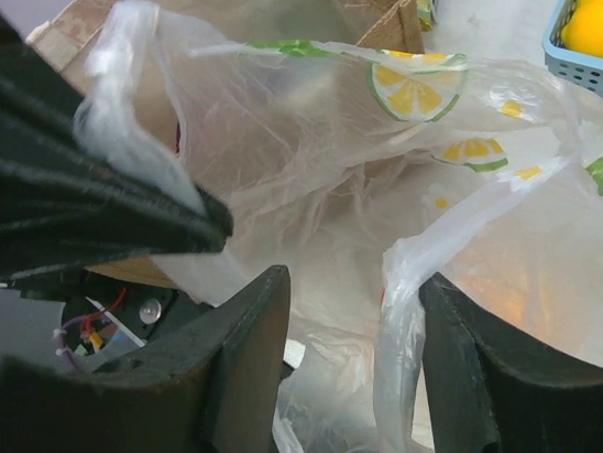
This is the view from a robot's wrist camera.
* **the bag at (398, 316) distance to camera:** 134 mm
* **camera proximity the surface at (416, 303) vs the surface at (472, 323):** the surface at (472, 323)
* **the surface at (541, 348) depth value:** 78 mm
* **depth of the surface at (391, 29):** 304 mm
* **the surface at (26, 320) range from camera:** 684 mm
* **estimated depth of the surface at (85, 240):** 166 mm
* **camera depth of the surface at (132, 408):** 49 mm
